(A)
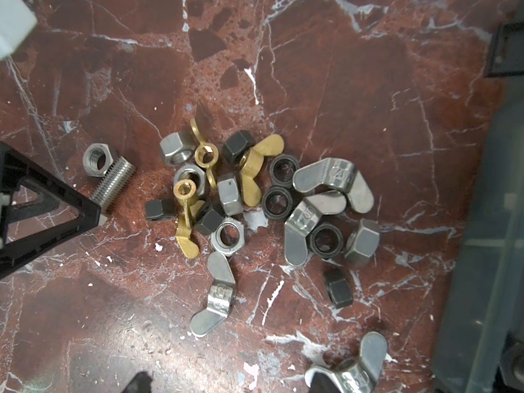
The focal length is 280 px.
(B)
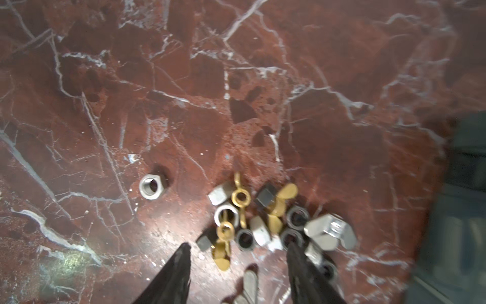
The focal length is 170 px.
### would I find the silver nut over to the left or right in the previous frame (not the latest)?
left

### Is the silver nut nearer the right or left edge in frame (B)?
left

